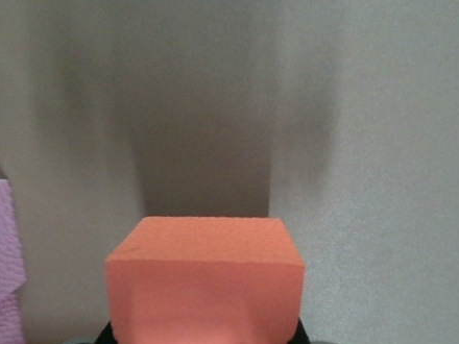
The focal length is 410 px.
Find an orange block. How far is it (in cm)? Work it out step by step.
Location: (204, 289)
Opposite edges: (112, 321), (296, 321)
Size in pixels = 296 − 112 = 184 px
Physical size ≈ 5.6 cm
Distance = focal length × physical size ÷ size in pixels = 410 × 5.6 ÷ 184 = 12.5 cm
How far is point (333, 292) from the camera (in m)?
0.21
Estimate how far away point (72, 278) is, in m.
0.23
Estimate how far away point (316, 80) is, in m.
0.19
